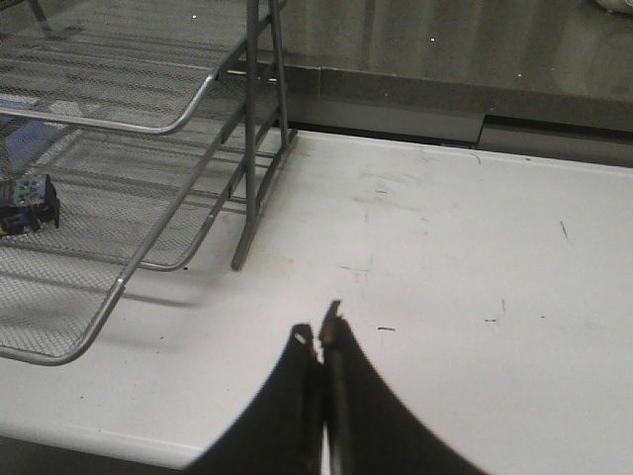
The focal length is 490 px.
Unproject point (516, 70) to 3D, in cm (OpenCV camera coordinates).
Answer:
(27.0, -20.6, 65.2)

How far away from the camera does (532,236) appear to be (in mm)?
535

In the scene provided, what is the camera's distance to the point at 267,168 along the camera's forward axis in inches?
22.77

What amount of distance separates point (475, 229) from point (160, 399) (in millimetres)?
363

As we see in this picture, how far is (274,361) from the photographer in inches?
15.58

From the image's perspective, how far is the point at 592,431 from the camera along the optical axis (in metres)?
0.36

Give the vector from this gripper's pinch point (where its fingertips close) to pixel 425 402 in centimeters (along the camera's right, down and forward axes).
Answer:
(8.3, 10.2, 25.7)

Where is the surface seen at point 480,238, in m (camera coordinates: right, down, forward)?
(0.180, 0.014, 0.527)

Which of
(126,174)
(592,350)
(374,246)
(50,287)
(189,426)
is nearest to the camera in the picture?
(189,426)

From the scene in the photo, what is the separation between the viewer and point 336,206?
0.56m

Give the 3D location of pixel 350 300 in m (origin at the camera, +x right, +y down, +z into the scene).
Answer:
(0.035, 0.069, 0.451)

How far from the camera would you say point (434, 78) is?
61.9 centimetres

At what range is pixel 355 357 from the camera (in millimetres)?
93

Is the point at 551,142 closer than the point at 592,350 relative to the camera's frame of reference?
No

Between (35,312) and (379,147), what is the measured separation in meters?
0.45

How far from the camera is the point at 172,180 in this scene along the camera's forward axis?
565mm

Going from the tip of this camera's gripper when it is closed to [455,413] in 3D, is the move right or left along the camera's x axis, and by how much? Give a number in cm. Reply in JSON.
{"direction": "right", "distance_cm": 10.3}

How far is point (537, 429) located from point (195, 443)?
9.70 inches

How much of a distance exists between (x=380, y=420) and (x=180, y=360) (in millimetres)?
348

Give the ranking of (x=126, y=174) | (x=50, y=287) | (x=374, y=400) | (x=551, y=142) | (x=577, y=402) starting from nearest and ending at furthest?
(x=374, y=400) < (x=577, y=402) < (x=50, y=287) < (x=126, y=174) < (x=551, y=142)

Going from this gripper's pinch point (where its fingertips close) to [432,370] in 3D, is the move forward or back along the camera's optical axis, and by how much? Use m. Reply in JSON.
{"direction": "forward", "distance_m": 0.278}

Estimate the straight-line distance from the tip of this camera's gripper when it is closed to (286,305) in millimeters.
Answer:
329

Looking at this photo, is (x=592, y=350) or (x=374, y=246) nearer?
(x=592, y=350)

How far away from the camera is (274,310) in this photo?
1.435ft

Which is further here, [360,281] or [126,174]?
[126,174]

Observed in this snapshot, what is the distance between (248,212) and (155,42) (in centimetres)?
19.6

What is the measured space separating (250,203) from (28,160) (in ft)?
0.90
